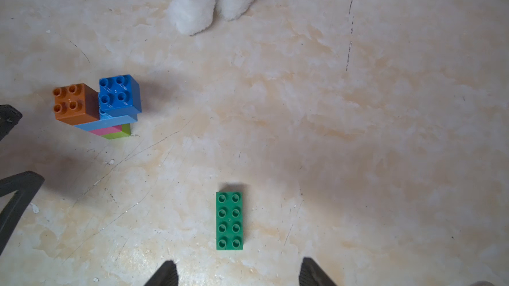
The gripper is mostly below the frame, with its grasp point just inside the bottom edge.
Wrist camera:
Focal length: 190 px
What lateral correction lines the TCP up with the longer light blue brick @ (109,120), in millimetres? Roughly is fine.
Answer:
left: 143
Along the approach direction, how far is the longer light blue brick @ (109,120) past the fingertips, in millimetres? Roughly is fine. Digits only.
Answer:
150
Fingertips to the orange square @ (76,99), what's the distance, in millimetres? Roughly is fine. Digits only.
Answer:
222
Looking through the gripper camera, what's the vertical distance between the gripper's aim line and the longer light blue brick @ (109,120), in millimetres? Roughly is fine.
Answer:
up: 34
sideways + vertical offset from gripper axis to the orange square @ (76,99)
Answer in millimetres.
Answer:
left: 163, then up: 57
